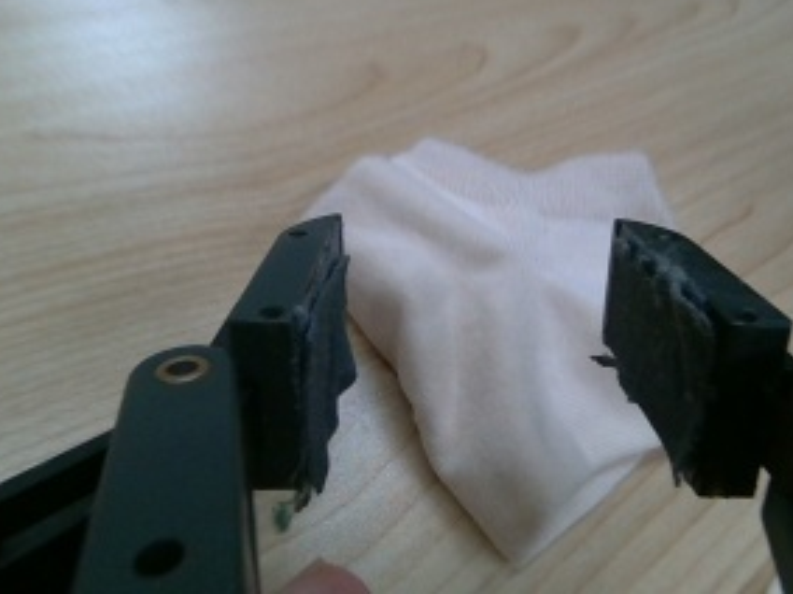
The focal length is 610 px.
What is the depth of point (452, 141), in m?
0.180
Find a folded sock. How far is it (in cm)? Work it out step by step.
Position in the image: (497, 225)
Edge pixels: (449, 144), (625, 475)
Size in pixels = √((625 - 449)² + (475 - 144)²) = 375 px
Actual size ≈ 9.8 cm
Distance = focal length · actual size / size in pixels = 610 · 9.8 / 375 = 15.9 cm
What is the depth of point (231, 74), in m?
0.170
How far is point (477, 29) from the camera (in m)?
0.218
